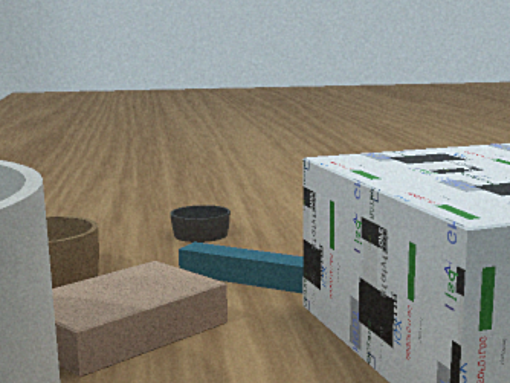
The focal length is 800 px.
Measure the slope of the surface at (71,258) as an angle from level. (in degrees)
Around 88°.
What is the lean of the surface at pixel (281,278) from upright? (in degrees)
Around 0°.
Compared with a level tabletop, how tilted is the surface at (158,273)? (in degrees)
Around 0°.
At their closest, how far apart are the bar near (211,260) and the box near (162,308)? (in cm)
Around 3.6 cm.
